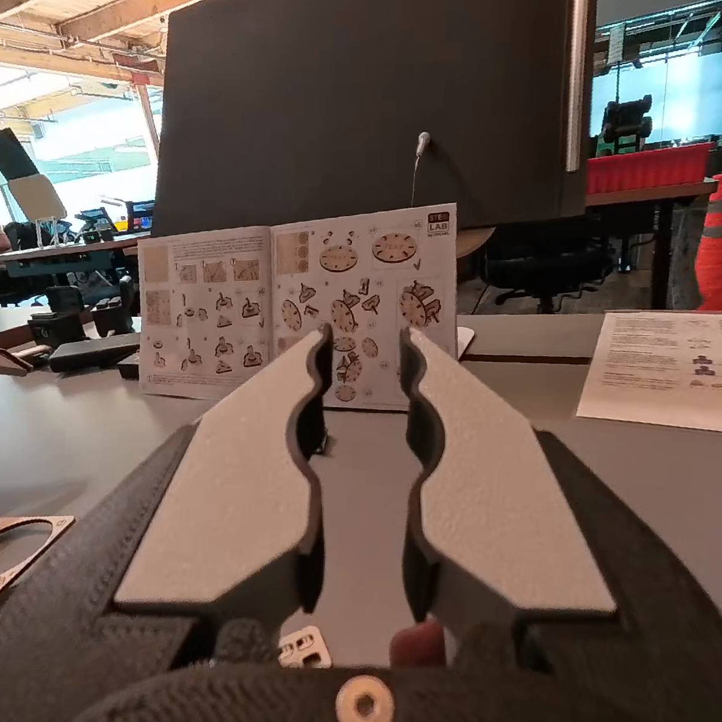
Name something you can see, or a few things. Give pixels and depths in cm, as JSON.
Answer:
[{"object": "open white instruction booklet", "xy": [229, 297], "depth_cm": 48.2}]

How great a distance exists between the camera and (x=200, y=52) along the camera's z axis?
1.804 feet

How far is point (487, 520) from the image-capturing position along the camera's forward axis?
0.242 feet

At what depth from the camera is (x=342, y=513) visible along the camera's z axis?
0.294 m

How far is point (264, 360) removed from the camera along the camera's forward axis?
18.45 inches

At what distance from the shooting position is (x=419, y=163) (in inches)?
16.57

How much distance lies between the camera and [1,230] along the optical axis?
3576 mm

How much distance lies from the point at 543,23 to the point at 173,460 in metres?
0.439

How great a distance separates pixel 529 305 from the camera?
319.8cm

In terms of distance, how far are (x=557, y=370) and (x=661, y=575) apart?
41.6cm

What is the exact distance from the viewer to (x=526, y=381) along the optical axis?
0.439 m

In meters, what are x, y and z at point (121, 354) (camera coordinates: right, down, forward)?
(-0.321, -0.007, 0.654)

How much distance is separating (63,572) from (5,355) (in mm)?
394

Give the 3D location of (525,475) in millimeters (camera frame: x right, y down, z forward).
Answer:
(29, 20, 82)
